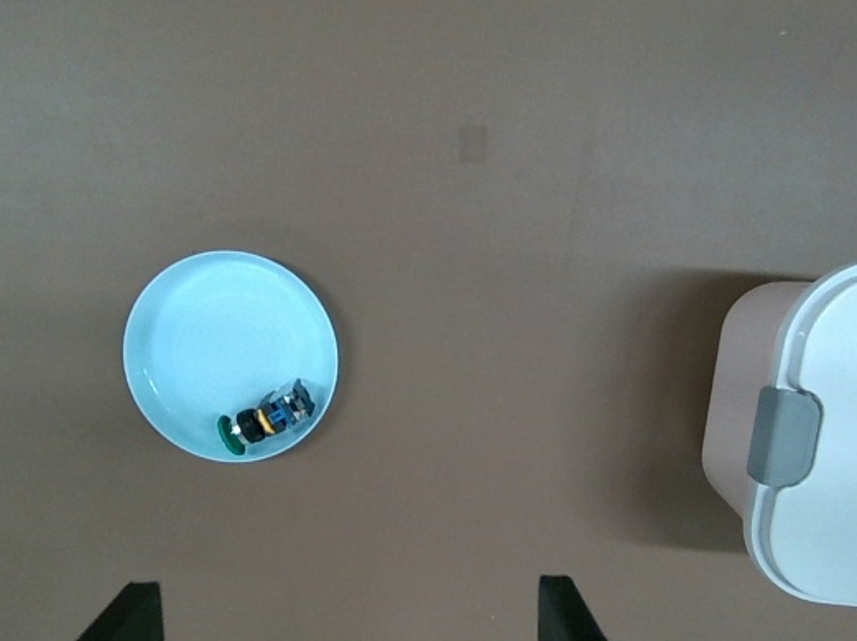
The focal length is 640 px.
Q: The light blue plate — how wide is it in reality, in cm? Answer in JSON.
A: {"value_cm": 18.5}
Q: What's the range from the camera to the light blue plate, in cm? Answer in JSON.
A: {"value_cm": 55.7}
